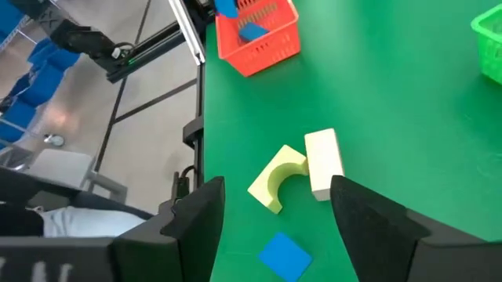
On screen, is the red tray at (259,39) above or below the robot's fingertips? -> above
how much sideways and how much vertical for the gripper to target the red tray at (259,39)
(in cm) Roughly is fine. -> 0 left and 6 up
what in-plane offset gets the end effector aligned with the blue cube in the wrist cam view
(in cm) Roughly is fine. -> 2 right and 11 down
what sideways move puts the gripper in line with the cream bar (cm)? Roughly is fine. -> 5 right
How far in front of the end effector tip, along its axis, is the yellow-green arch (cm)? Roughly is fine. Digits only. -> 13
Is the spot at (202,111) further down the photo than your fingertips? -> no
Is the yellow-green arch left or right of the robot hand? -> right
